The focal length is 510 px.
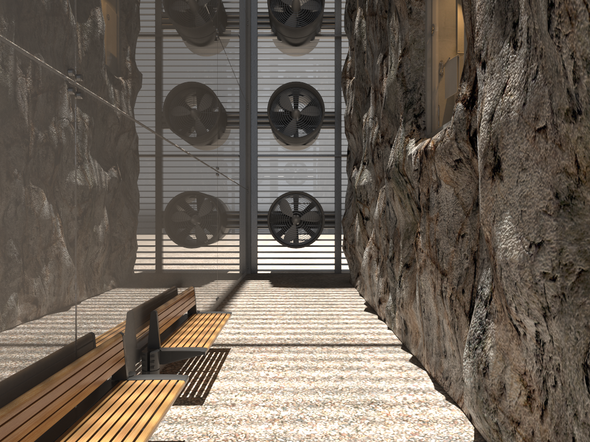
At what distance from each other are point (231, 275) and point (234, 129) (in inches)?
134

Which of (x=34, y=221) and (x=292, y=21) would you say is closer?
(x=34, y=221)

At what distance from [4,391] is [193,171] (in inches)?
193

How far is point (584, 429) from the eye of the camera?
270 cm

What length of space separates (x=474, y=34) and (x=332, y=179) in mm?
11559

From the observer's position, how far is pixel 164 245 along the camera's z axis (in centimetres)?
558

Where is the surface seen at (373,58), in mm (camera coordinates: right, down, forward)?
(1458, -3029, 9542)

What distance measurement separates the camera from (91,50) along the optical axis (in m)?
3.58

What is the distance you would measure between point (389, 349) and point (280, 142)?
1019cm

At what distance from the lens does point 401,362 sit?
588 cm

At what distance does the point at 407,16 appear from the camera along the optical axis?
618 centimetres

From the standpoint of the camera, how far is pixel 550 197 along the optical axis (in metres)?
2.86

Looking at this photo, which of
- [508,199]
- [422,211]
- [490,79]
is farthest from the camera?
[422,211]

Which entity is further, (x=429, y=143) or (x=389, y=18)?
(x=389, y=18)

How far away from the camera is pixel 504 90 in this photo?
328 cm

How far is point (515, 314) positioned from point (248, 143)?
12979 millimetres

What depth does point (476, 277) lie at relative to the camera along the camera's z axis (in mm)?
4142

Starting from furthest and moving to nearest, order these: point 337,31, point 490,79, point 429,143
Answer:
point 337,31 > point 429,143 > point 490,79

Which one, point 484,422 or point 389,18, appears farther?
point 389,18

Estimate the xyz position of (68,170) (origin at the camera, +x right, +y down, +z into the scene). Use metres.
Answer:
(-1.43, -0.32, 3.22)

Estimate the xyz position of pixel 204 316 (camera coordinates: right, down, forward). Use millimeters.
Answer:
(-1127, 1192, 6387)

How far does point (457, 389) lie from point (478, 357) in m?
1.15

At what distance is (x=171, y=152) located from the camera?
5.90 metres
